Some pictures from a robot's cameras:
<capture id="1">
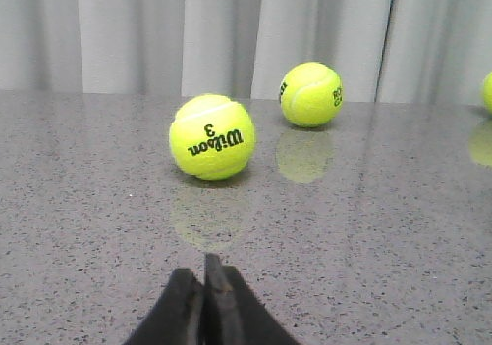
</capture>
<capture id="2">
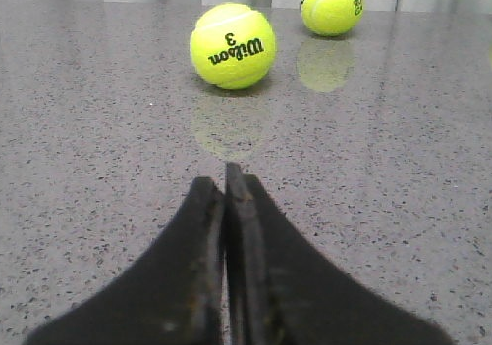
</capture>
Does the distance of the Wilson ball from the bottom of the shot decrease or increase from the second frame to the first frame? decrease
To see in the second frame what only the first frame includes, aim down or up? up
